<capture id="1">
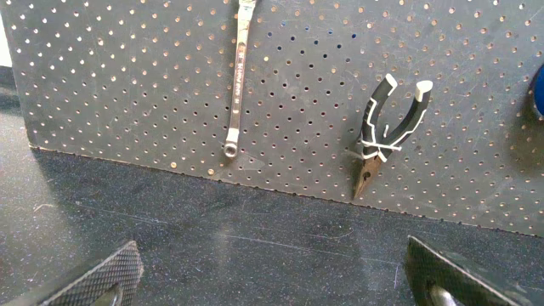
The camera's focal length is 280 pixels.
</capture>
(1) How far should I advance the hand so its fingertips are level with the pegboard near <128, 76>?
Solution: 25.7 cm.
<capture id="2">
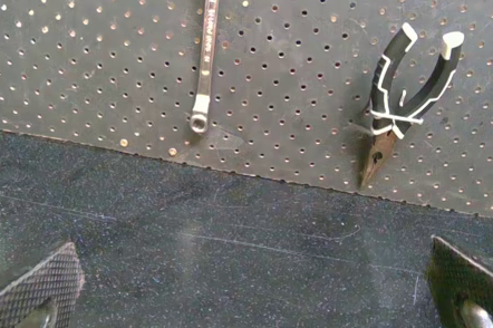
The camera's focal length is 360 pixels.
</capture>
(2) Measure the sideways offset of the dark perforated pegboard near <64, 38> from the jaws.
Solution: Left 18.7 cm.
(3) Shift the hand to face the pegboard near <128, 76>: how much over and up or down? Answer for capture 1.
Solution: Left 18.5 cm, up 0.9 cm.
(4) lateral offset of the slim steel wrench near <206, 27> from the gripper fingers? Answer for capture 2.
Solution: Left 5.0 cm.
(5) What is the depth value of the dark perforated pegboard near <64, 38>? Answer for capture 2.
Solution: 33.6 cm.
